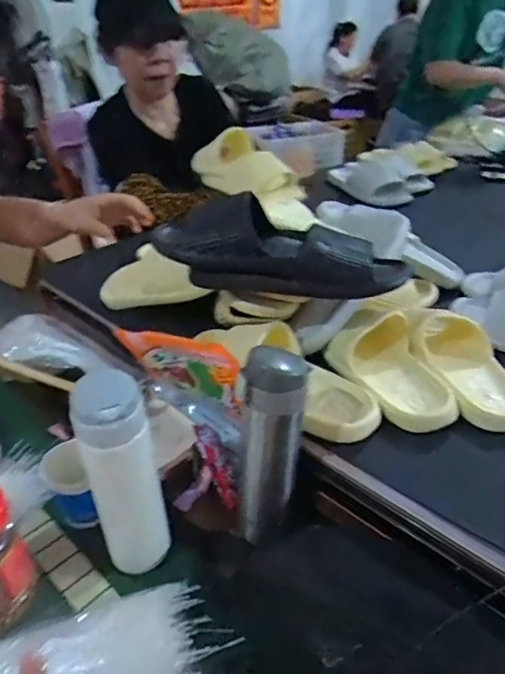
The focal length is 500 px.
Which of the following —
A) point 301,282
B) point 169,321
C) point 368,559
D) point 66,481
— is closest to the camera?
point 368,559

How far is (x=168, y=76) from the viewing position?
1169mm

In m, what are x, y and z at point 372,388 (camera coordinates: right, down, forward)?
(0.143, 0.061, 0.600)

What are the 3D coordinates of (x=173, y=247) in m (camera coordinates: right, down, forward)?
(-0.100, -0.113, 0.638)

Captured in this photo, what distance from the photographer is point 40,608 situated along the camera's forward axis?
503 mm

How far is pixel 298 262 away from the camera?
0.584 m

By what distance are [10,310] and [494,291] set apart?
241.4cm

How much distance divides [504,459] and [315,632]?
0.261 metres

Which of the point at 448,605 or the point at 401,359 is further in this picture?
the point at 401,359

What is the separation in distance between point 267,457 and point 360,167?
3.377 feet

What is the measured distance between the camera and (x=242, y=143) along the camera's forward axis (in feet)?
3.144

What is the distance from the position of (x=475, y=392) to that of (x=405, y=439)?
11.3cm

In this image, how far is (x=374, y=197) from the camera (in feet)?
4.190

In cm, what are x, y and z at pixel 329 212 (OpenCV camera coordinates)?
(13.2, -21.3, 86.2)

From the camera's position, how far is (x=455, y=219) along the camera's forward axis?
1257 mm

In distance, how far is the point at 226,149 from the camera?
994 mm

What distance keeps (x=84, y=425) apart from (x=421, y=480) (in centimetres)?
33.3

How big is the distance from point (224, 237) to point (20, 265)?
2.000m

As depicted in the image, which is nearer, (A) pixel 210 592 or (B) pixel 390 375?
(A) pixel 210 592

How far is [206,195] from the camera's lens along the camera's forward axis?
110.7 cm

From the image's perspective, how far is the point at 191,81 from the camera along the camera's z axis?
1234mm

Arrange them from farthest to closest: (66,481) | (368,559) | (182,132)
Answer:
(182,132) > (66,481) > (368,559)
